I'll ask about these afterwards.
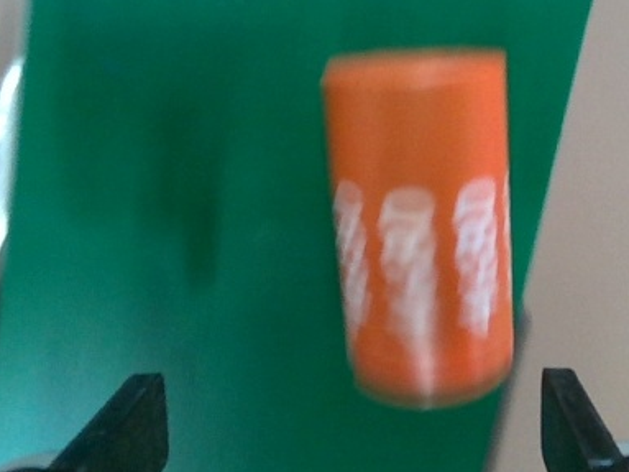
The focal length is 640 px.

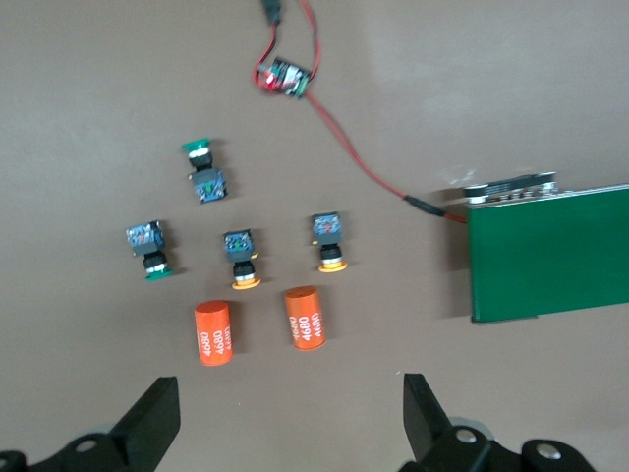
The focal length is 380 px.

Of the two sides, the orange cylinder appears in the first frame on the right.
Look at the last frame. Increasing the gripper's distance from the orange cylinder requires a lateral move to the right.
